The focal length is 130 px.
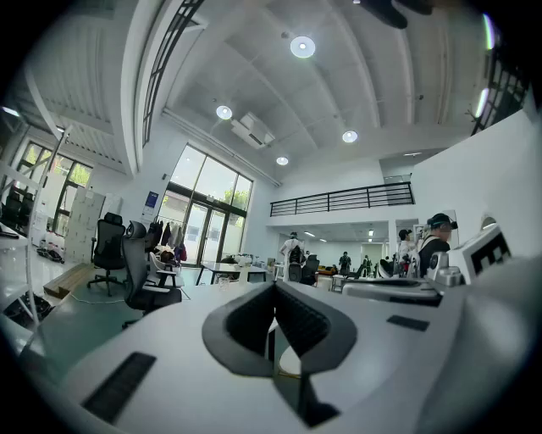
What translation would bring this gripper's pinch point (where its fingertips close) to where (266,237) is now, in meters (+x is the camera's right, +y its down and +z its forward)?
(-0.243, 0.888, 6.338)

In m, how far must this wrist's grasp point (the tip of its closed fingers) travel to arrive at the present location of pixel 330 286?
4.72

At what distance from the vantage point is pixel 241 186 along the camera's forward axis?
5856 millimetres

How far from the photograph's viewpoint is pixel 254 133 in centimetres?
403.8

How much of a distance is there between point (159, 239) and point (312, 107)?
257.29 inches

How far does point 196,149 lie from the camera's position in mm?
4296

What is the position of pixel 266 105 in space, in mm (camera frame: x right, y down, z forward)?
(-164, -4022, 3662)

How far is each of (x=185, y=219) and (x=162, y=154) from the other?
234.6 centimetres

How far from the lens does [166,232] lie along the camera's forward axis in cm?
324.1

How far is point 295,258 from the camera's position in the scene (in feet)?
9.26

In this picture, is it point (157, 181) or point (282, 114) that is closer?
point (157, 181)

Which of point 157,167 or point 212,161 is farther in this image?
point 212,161

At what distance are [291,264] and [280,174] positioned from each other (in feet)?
17.74

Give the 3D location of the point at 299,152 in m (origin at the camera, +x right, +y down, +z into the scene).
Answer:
(1.346, -3.188, 5.611)

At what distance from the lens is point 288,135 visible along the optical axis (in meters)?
4.85

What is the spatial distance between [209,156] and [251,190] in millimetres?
2447

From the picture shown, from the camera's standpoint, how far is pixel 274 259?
661.1cm

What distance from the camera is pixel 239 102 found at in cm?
349.7

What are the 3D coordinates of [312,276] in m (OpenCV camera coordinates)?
(1.063, 1.491, 3.080)

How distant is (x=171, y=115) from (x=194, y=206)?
3.32 metres

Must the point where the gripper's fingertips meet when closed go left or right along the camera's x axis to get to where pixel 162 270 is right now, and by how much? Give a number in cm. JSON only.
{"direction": "left", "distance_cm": 132.0}

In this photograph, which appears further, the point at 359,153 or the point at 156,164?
the point at 359,153

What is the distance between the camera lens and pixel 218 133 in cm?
444.7

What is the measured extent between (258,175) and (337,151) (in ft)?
12.75

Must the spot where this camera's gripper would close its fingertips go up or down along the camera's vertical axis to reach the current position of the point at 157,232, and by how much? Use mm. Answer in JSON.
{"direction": "down", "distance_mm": 333}
